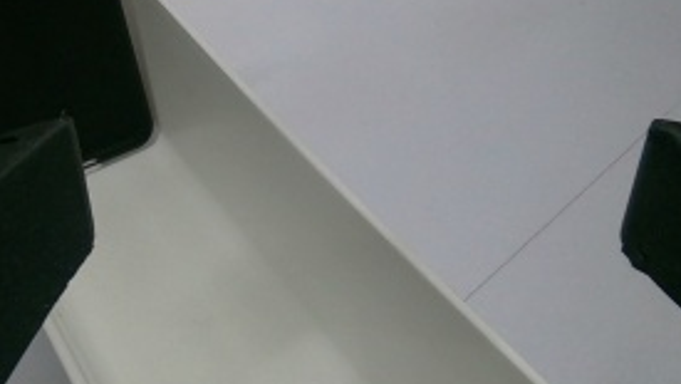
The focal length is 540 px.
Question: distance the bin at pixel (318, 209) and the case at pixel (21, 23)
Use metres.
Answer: About 0.148 metres, straight-line.

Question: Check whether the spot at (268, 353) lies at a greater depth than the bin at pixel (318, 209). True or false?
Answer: true

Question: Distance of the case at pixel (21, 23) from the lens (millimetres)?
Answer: It's about 216 millimetres away.

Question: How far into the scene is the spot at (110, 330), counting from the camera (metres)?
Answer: About 0.226 metres.

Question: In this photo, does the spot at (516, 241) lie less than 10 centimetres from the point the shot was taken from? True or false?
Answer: false

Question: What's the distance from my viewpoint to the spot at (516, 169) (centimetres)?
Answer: I'd estimate 31.9 centimetres.

